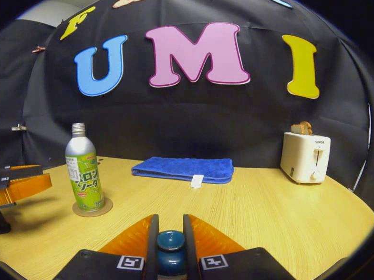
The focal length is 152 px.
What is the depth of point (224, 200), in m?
0.347
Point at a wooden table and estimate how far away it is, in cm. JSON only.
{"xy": [269, 214], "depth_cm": 25.1}
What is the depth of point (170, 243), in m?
0.094
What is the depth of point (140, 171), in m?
0.573
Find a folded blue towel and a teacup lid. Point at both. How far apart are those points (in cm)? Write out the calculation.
Folded blue towel: pixel (183, 168), depth ≈ 57.5 cm
Teacup lid: pixel (170, 246), depth ≈ 9.1 cm
Offset across the image ≈ 5.2 cm
Depth offset = 57.5 − 9.1 = 48.4 cm
Distance = √(offset across the image² + depth offset²) = √(5.2² + 48.4²) = 48.7 cm
